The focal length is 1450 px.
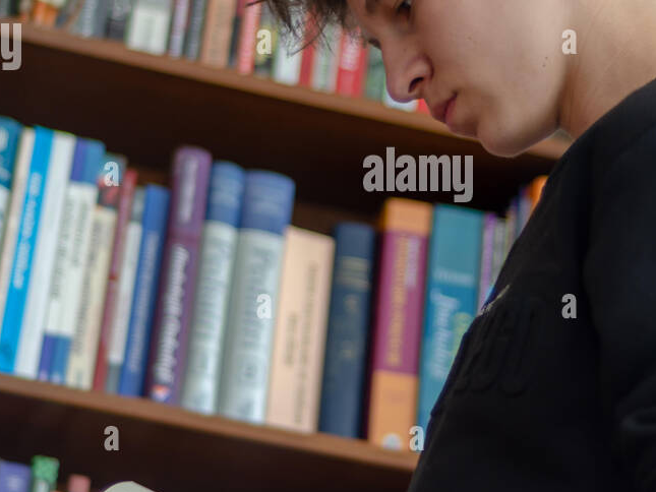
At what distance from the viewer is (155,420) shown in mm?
1630

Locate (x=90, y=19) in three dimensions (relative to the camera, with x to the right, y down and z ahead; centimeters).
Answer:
(-29, -28, 179)

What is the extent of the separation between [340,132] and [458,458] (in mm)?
1023

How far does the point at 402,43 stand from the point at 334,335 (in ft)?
2.44

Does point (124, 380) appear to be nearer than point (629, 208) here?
No

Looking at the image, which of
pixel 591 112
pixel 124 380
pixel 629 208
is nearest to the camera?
pixel 629 208

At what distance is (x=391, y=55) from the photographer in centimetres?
107

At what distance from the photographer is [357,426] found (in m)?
1.74

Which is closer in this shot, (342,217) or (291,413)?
(291,413)

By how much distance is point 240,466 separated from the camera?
177 cm

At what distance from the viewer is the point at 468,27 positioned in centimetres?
100

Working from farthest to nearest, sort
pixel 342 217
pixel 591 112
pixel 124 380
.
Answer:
pixel 342 217 > pixel 124 380 > pixel 591 112

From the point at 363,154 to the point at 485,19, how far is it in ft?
2.92

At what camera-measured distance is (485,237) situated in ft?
5.95

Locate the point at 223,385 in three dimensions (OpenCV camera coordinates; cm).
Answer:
(-12, 16, 170)

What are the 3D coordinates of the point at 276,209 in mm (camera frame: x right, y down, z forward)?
(-63, -44, 1779)

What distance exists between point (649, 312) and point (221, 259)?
1.04 metres

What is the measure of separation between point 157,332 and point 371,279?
0.28m

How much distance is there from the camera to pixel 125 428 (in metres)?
1.68

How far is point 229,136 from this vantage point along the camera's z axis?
6.21 feet

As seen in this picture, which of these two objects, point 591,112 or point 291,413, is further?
point 291,413

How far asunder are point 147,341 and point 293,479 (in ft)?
0.83

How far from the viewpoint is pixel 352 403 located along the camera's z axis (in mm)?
1737
